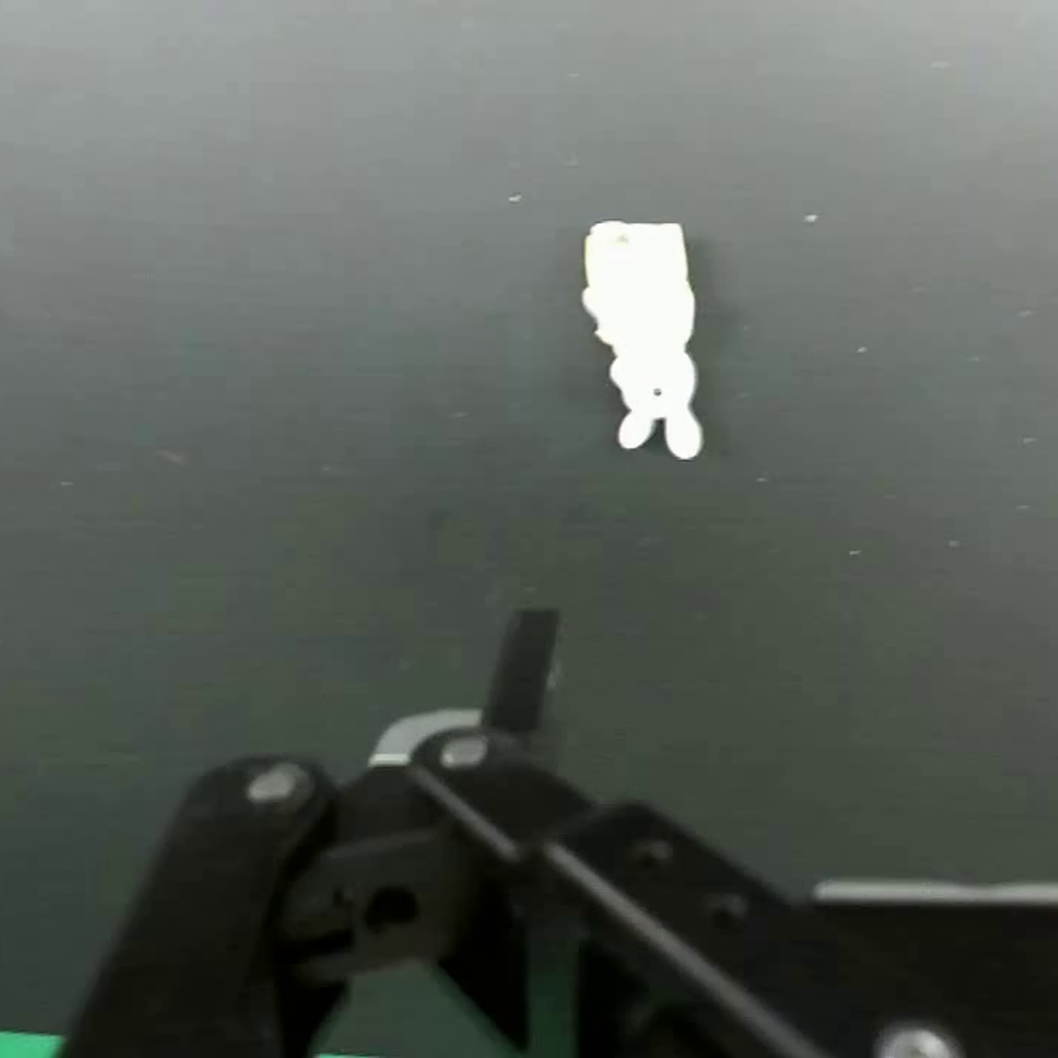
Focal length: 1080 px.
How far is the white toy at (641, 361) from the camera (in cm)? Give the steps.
Real span ≈ 9.3 cm
Opposite edges: (634, 224), (646, 441)
Span in the image = √((646 - 634)² + (441 - 224)²) = 217 px
Distance = focal length × real span / span in the image = 1080 × 9.3 / 217 = 46.3 cm
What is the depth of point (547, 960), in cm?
10.0
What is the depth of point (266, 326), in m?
0.459
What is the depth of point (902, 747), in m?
0.542
